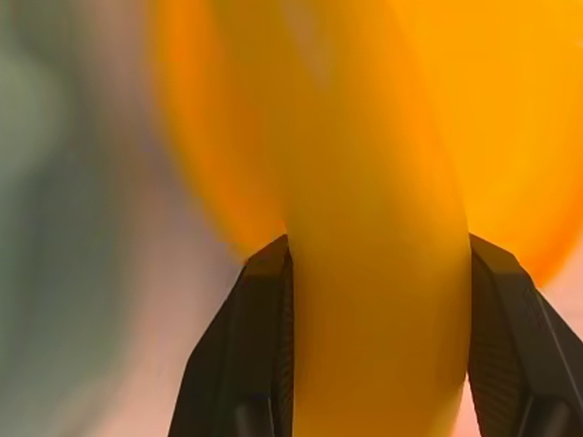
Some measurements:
I want to know how far the banana at (355, 205) is from the camera. In cm, please. 9.9
From where the camera stands, is the point at (371, 389) or the point at (582, 251) closer? point at (371, 389)
What's the camera depth reading for the point at (55, 394) in cm? 16.0
Which of the point at (417, 123) and the point at (95, 103) is the camera farther from? point at (95, 103)
